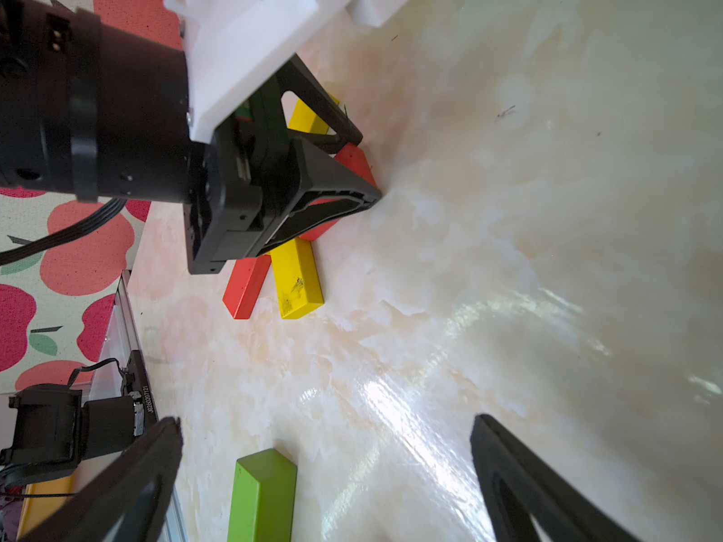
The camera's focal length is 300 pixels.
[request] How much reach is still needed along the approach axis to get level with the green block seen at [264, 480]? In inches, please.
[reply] 1.8 inches
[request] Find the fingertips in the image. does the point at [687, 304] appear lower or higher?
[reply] higher
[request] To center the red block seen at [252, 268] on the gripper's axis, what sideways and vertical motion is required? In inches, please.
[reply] 2.3 inches left / 1.0 inches down
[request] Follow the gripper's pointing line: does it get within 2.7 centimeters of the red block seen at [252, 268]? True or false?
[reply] false
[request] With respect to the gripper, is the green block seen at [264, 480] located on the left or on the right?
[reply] left
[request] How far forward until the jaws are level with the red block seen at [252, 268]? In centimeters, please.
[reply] 15.5 centimeters
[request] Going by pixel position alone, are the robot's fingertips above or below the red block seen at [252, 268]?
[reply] below
